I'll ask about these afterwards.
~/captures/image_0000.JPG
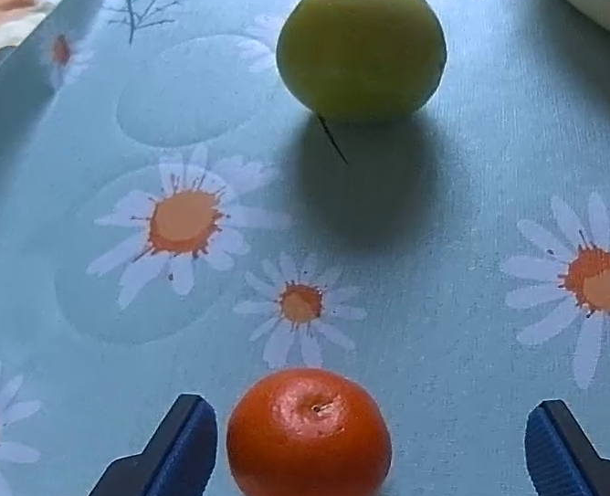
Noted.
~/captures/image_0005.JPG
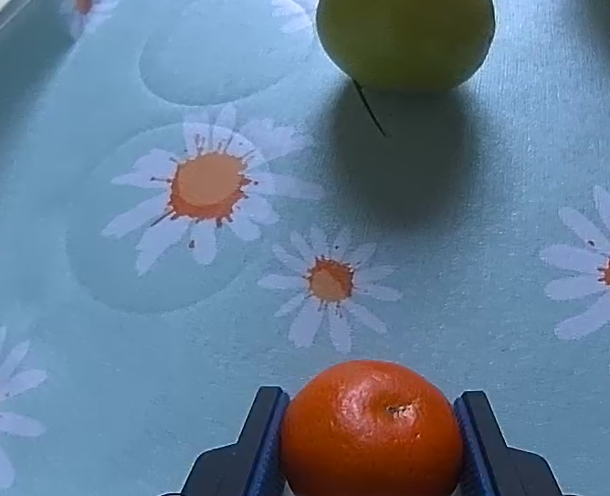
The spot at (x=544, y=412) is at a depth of 0.126 meters.
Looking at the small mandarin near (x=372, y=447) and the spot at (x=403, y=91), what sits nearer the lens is the small mandarin near (x=372, y=447).
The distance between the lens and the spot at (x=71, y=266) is 0.164 meters.
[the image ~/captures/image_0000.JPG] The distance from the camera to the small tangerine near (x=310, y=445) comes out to 0.109 meters.
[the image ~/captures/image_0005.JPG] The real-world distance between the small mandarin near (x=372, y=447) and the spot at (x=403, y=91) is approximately 0.115 meters.
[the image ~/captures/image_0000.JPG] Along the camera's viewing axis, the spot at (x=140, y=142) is 0.209 meters out.
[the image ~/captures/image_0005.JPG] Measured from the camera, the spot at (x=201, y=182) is 0.174 meters away.
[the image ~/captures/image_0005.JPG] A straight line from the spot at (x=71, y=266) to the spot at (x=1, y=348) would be 0.034 meters long.
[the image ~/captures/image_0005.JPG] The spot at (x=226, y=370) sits 0.142 meters from the camera.
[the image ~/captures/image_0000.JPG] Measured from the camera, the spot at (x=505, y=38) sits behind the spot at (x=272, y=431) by 0.107 meters.
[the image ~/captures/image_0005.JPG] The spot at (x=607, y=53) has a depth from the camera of 0.189 meters.
